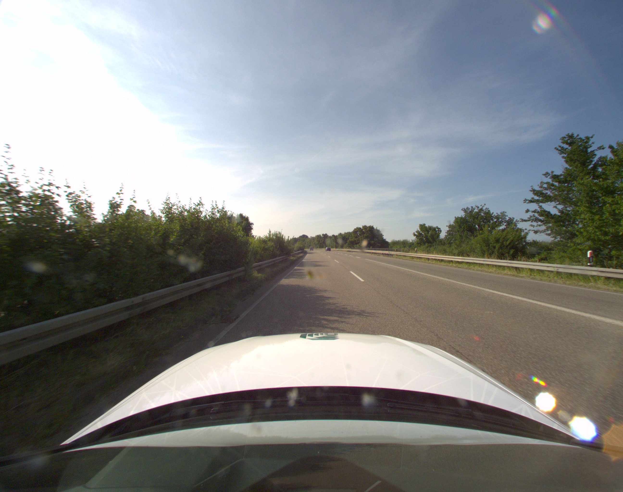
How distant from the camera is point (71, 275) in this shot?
2976 millimetres

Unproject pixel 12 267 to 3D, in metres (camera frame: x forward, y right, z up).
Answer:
(2.47, -3.22, -0.24)

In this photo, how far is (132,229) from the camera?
407 cm

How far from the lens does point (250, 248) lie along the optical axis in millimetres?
8708

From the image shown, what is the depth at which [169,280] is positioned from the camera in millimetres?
4584

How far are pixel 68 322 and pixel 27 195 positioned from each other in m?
1.81

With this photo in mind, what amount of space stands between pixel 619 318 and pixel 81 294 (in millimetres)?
9430

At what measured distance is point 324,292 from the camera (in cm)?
782

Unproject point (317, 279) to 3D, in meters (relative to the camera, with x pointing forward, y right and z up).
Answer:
(10.73, 0.08, -1.61)

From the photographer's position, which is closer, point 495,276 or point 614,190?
point 495,276

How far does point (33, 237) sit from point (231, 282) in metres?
5.46

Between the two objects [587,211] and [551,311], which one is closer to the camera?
[551,311]

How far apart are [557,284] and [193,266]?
43.6 feet

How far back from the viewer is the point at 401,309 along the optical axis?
5.52 metres

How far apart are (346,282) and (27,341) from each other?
28.4 ft

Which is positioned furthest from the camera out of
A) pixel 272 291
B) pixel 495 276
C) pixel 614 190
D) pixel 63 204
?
pixel 614 190

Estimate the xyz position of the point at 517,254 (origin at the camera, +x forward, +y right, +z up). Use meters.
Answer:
(17.91, 15.46, -0.73)

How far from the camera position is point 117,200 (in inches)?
164

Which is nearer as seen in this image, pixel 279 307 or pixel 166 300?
pixel 166 300

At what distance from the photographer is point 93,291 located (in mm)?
3113

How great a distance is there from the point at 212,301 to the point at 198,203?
136 inches

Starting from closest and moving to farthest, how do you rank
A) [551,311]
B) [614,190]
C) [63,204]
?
[63,204], [551,311], [614,190]

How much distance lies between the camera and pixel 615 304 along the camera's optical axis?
6.12 metres
